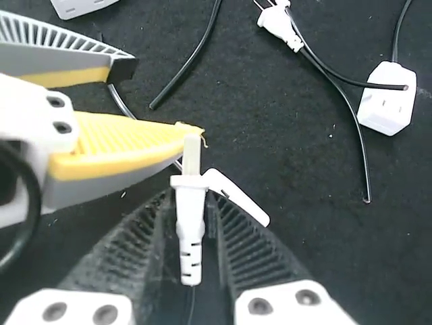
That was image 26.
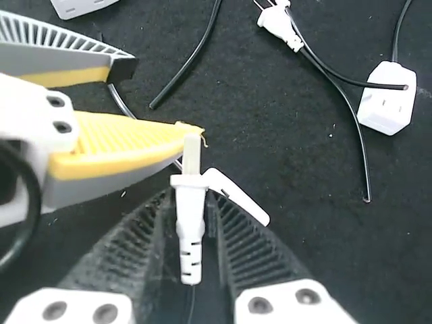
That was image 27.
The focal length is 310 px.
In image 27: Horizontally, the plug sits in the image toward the right.
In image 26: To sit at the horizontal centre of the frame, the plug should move left.
